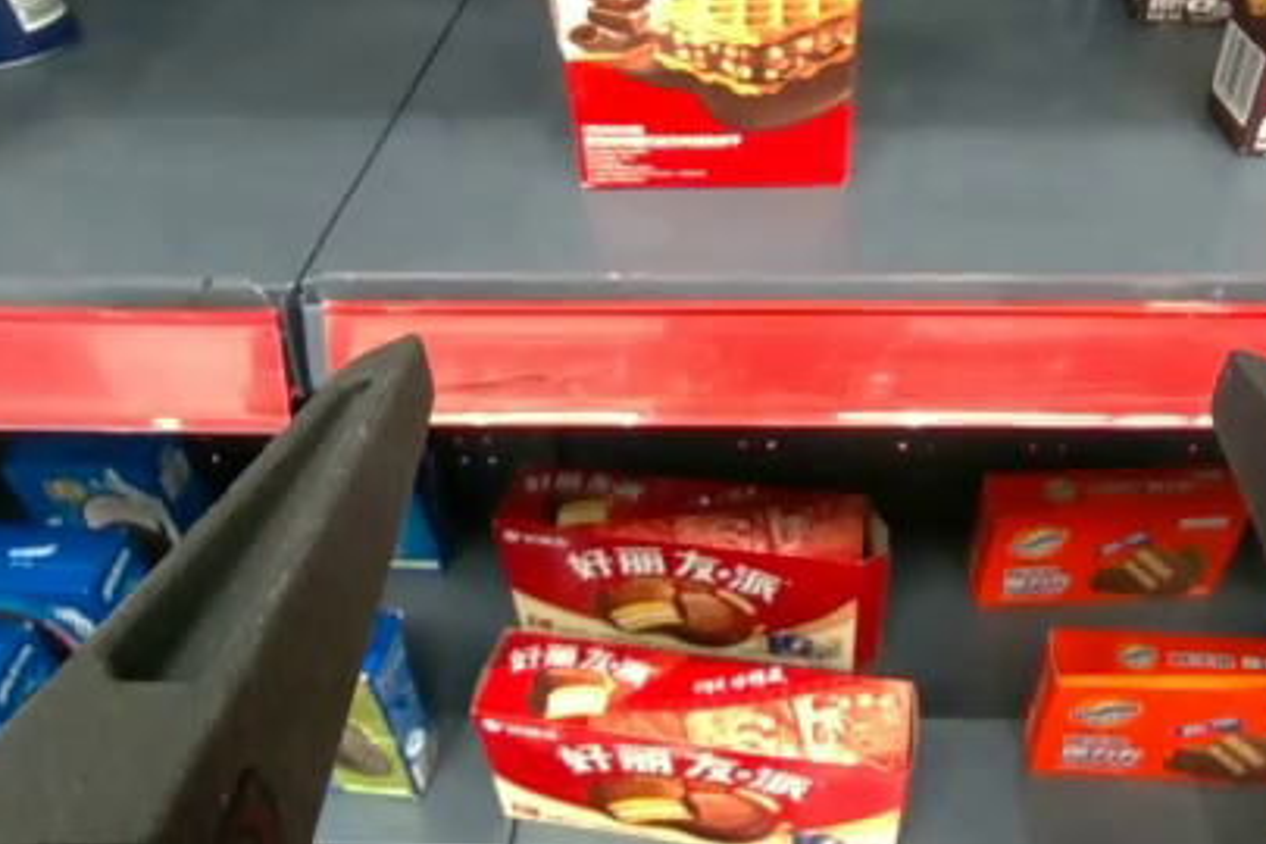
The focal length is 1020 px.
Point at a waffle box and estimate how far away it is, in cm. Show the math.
Pixel: (701, 1)
Endpoints: (554, 15), (861, 15)
Apparent span = 861 - 554 = 307 px
Physical span ~ 9.8 cm
Depth = focal length * physical span / apparent span = 1020 * 9.8 / 307 = 32.6 cm
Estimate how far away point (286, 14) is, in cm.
49.3
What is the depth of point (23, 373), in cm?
33.4
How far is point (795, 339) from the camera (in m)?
0.316
